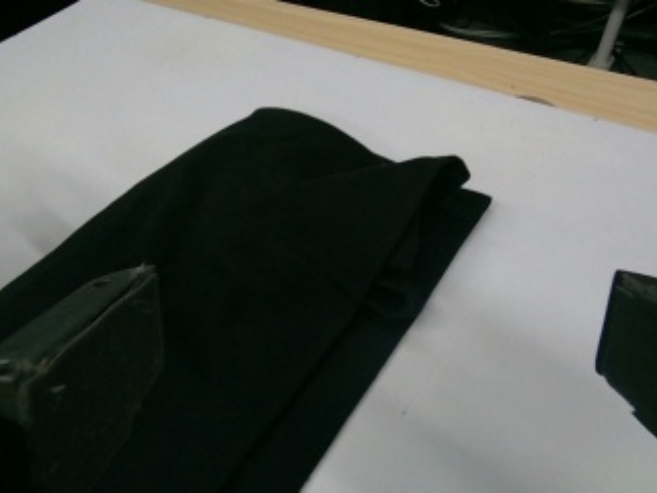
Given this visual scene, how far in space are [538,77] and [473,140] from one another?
129 millimetres

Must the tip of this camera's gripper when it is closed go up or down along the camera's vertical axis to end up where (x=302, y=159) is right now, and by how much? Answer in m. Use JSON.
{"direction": "up", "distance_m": 0.059}

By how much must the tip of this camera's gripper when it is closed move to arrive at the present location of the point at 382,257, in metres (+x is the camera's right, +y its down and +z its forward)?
(0.016, -0.001, 0.104)

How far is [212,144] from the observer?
0.922 feet

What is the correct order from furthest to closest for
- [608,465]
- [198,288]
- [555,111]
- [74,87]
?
[74,87] > [555,111] > [198,288] > [608,465]

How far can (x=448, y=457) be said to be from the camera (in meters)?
0.185

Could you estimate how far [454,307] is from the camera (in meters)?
0.228

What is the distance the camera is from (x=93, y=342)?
6.6 centimetres

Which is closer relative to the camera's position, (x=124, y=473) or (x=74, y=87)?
(x=124, y=473)

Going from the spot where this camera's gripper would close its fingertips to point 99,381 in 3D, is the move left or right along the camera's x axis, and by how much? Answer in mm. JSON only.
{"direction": "left", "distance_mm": 45}

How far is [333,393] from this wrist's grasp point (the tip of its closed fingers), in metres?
0.113

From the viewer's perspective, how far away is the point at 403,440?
192mm

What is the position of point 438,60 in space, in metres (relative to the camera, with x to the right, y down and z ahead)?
(0.102, -0.173, 0.412)

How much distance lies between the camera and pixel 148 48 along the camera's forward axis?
0.460 metres

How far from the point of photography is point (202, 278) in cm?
23.9

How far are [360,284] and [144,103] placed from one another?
287mm

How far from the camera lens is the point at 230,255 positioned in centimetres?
23.9

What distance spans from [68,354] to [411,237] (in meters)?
0.179

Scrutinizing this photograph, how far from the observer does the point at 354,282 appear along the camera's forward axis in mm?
219

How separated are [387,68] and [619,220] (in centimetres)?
21.8

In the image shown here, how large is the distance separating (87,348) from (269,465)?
0.488ft

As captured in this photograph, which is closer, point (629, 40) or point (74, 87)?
point (74, 87)

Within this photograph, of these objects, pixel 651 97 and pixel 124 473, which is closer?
pixel 124 473

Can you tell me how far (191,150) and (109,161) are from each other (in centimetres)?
10.7

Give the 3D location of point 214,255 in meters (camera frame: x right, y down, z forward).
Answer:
(-0.061, 0.005, 0.241)

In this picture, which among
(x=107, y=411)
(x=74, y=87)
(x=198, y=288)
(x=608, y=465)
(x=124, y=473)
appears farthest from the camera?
(x=74, y=87)

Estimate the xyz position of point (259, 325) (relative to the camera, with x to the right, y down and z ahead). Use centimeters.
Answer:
(-3.5, 4.1, 23.0)
